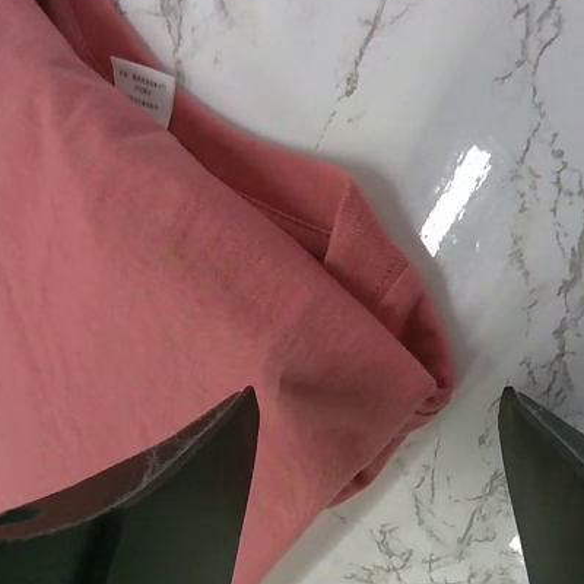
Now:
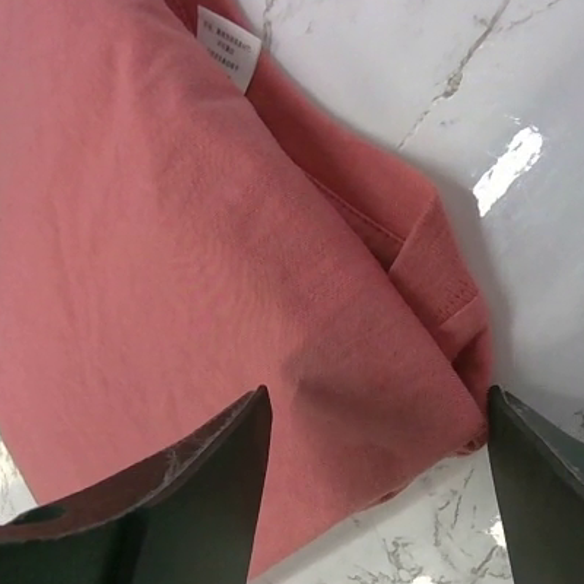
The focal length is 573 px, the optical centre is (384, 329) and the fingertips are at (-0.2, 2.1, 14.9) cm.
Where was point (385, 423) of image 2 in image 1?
[343, 403]
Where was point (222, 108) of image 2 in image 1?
[144, 141]
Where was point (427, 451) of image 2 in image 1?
[384, 420]
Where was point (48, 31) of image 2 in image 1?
out of view
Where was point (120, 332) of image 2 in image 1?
[87, 377]
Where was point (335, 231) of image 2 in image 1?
[267, 235]
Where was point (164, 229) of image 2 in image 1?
[107, 264]
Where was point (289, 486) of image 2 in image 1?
[266, 486]
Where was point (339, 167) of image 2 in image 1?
[264, 178]
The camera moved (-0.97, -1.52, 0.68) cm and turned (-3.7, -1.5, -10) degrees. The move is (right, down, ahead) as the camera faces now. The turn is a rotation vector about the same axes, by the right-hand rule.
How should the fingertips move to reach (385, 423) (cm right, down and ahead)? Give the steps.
Same point in image 1: (343, 403)
Lens distortion: small
Without the rotation = (343, 403) rotated by (3.7, 1.5, 10) degrees = (349, 359)
Shift in y = 359 - 423 = -64 px
Pixels from centre = 359 - 329 = 30 px
Depth = (focal length * move down - pixels from centre * move ahead) / shift = (573 * (-1.52) - 30 * 0.68) / (-64) = (-870.96 - 20.4) / (-64) = -891.36 / (-64) = 13.9 cm
Right of the camera = (x - centre x) * depth / focal length = (385 - 384) * 13.9 / 573 = 0.0 cm
Down from the camera = (y - centre y) * depth / focal length = (423 - 329) * 13.9 / 573 = 2.3 cm
From the fingertips = (right, down, depth) - fingertips = (0.0, 2.3, 13.9) - (-0.2, 2.1, 14.9) = (0.2, 0.2, -1.0) cm
Would closing now pinch that exact spot? yes
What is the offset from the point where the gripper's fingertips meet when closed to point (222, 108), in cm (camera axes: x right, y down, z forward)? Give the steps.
Same point in image 1: (144, 141)
Lens distortion: small
Without the rotation = (144, 141) rotated by (3.7, 1.5, 10) degrees = (195, 63)
Shift in y = 63 - 108 = -45 px
Pixels from centre = 63 - 329 = -266 px
Depth = (focal length * move down - pixels from centre * move ahead) / shift = (573 * (-1.52) - (-266) * 0.68) / (-45) = (-870.96 - (-180.88)) / (-45) = -690.08 / (-45) = 15.3 cm
Right of the camera = (x - centre x) * depth / focal length = (222 - 384) * 15.3 / 573 = -4.3 cm
Down from the camera = (y - centre y) * depth / focal length = (108 - 329) * 15.3 / 573 = -5.9 cm
From the fingertips = (right, down, depth) - fingertips = (-4.3, -5.9, 15.3) - (-0.2, 2.1, 14.9) = (-4.1, -8.0, 0.4) cm
Would closing now pinch that exact spot? no
